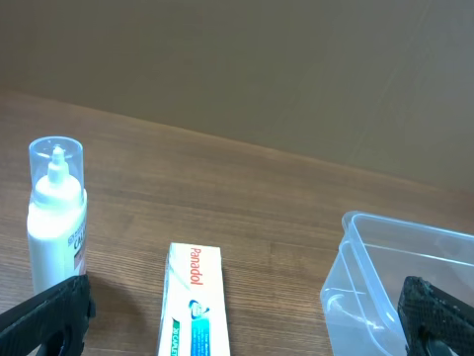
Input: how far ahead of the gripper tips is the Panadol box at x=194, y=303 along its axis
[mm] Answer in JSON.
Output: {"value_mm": 116}
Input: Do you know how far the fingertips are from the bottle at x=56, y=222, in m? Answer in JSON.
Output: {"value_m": 0.156}
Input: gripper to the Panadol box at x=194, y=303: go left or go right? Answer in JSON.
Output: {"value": "left"}
